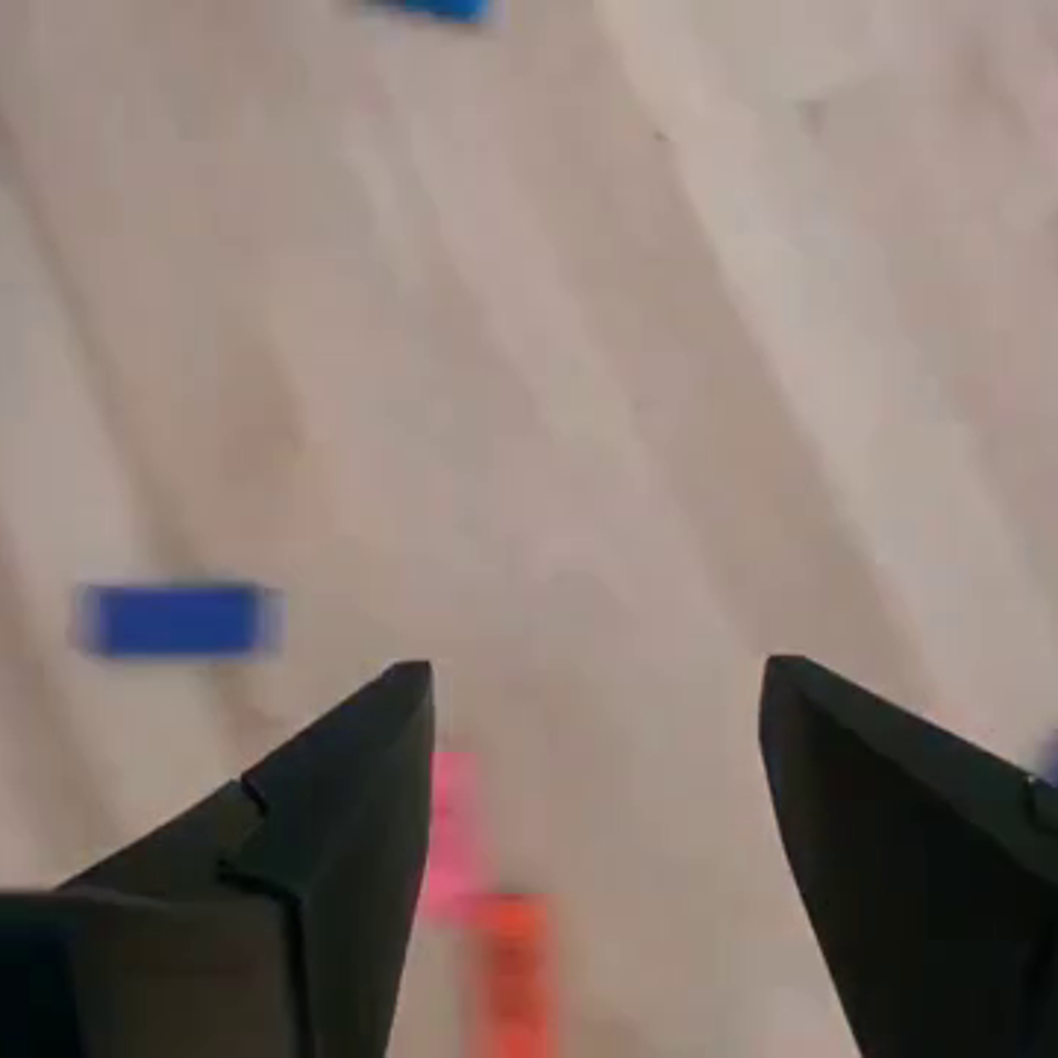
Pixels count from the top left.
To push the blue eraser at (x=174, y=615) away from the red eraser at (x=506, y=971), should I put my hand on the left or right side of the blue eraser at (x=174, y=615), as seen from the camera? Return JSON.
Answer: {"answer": "right"}
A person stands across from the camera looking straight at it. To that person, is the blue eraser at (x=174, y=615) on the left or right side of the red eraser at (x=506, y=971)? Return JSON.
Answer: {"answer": "right"}
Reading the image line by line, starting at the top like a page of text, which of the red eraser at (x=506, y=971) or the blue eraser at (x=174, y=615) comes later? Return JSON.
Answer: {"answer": "the red eraser"}
